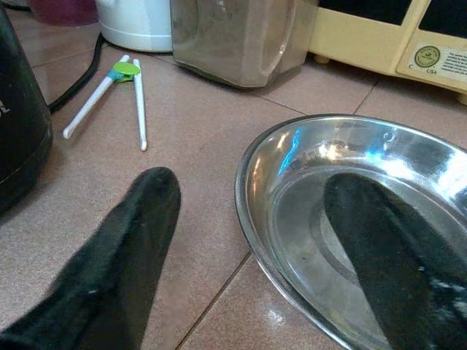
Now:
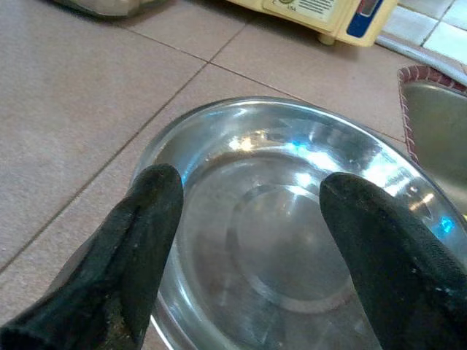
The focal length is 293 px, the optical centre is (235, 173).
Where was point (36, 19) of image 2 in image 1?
[190, 92]
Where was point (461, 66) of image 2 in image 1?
out of view
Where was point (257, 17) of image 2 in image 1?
[384, 80]
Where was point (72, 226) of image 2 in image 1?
[226, 296]
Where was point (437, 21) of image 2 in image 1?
out of view
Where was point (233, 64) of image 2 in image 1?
hidden
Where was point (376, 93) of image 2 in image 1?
out of view
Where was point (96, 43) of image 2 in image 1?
[237, 111]
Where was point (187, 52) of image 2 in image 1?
hidden
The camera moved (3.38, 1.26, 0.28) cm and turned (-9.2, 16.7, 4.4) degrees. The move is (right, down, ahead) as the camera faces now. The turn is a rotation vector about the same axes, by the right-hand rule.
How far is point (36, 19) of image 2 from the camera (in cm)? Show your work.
Match in image 1: (190, 92)
Lens distortion: small
Corrected for the turn = (190, 92) rotated by (9.2, -16.7, -4.4) degrees = (80, 35)
Parallax in x = 80 - 36 = 44 px
Pixels from centre = 80 - 235 = -155 px
Depth = (focal length * move right - pixels from centre * move ahead) / parallax = (293 * 3.38 - (-155) * 0.28) / 44 = (990.34 - (-43.4)) / 44 = 1033.74 / 44 = 23.5 cm
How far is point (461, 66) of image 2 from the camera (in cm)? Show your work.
Match in image 1: out of view, so can't triangulate
Depth ≈ 39.7 cm
